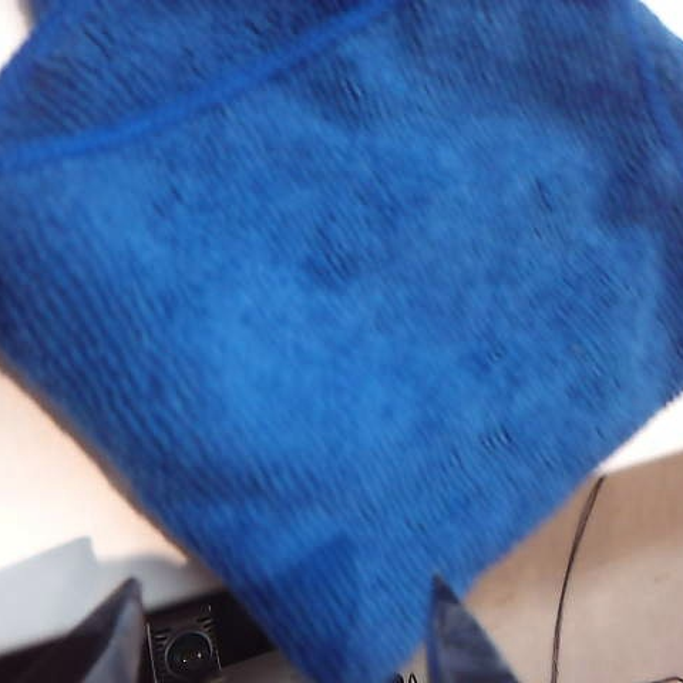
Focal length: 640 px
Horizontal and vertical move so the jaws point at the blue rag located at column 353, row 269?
1.0 cm right / 2.8 cm up
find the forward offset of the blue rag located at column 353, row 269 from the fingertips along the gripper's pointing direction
6.0 cm
